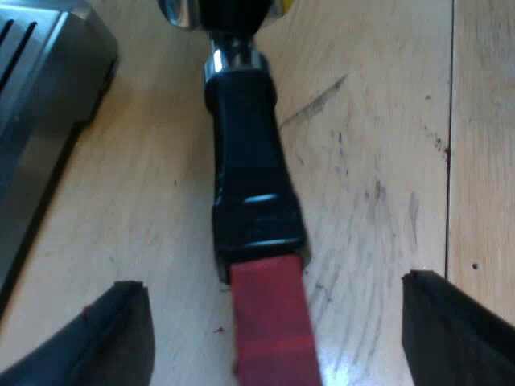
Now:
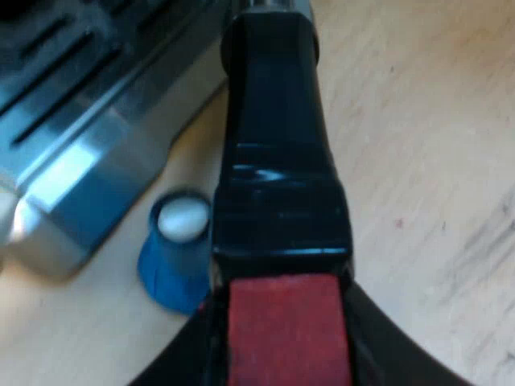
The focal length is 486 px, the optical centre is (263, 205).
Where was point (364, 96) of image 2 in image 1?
[151, 221]
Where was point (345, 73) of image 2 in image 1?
[127, 207]
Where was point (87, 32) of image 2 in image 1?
out of view
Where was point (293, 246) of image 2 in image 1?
moved
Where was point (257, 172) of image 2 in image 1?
moved
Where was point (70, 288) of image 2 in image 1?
out of view
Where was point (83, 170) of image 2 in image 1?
out of view
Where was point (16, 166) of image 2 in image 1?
out of view
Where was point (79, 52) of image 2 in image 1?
out of view
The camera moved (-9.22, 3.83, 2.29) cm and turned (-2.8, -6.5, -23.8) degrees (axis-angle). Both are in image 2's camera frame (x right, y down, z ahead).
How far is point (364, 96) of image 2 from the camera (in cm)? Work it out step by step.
In image 1: (151, 221)
Lens distortion: small
Corrected for the turn = (151, 221) rotated by (2.8, 6.5, 23.8) degrees = (214, 163)
Disparity in x = 214 − 364 = -150 px
Pixels from centre = 214 − 263 = -49 px
Depth = (focal length × move right − pixels from centre × move ahead) / disparity = (486 × (-9.22) − (-49) × 2.29) / (-150) = (-4480.92 − (-112.21)) / (-150) = -4368.71 / (-150) = 29.1 cm
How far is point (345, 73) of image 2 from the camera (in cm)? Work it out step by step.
In image 1: (127, 207)
Lens distortion: small
Corrected for the turn = (127, 207) rotated by (2.8, 6.5, 23.8) degrees = (198, 141)
Disparity in x = 198 − 345 = -147 px
Pixels from centre = 198 − 263 = -65 px
Depth = (focal length × move right − pixels from centre × move ahead) / disparity = (486 × (-9.22) − (-65) × 2.29) / (-147) = (-4480.92 − (-148.85)) / (-147) = -4332.07 / (-147) = 29.5 cm
